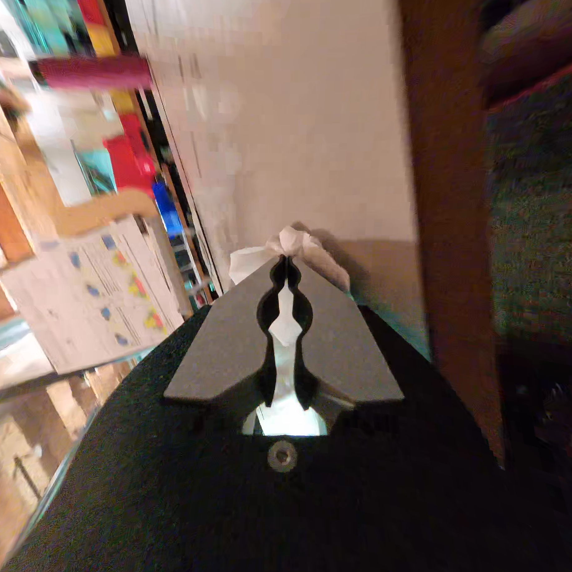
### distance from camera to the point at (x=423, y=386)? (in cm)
6.8 cm

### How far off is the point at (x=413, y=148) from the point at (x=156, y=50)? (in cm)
55.0 cm

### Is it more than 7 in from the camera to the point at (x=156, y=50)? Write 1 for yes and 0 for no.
1

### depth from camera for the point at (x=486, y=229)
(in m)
0.072 m

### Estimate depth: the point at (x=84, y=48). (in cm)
250.2 cm

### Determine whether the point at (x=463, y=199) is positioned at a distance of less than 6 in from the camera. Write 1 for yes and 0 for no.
1

